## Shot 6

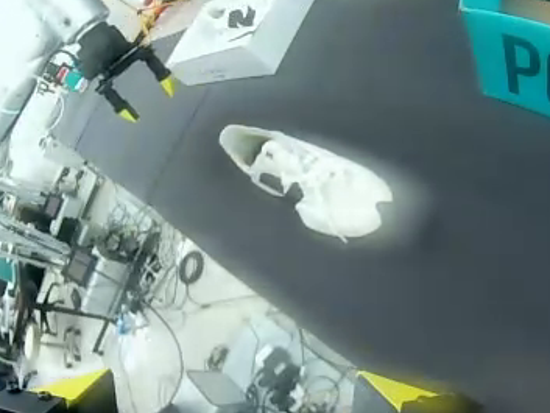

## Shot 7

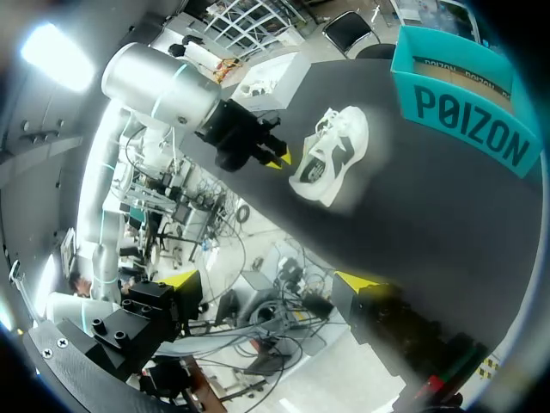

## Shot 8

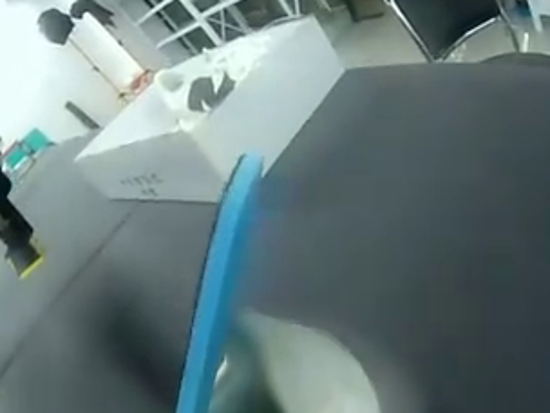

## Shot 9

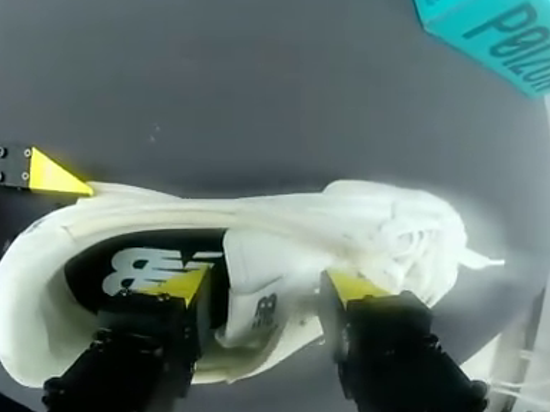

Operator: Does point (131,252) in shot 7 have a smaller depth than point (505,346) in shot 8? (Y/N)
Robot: N.
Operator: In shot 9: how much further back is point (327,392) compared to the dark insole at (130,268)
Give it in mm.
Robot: 89
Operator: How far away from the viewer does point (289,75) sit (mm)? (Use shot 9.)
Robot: 208
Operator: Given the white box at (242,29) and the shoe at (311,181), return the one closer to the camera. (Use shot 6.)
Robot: shoe
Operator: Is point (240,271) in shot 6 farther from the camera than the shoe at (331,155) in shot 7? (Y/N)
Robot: Y.
